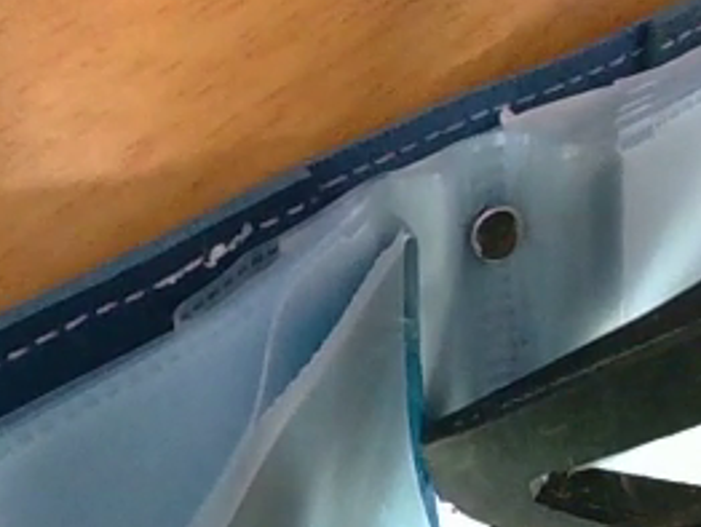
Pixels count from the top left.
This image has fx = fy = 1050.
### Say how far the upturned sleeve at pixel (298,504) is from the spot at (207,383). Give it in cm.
Somewhere around 1.7 cm.

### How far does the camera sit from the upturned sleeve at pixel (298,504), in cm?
Approximately 10.7 cm.

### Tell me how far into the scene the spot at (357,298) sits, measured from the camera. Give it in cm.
Estimated at 10.7 cm.

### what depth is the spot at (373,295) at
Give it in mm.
It's about 107 mm away.

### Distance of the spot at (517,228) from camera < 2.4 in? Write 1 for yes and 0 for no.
0

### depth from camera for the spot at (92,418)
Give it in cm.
I'd estimate 9.3 cm.

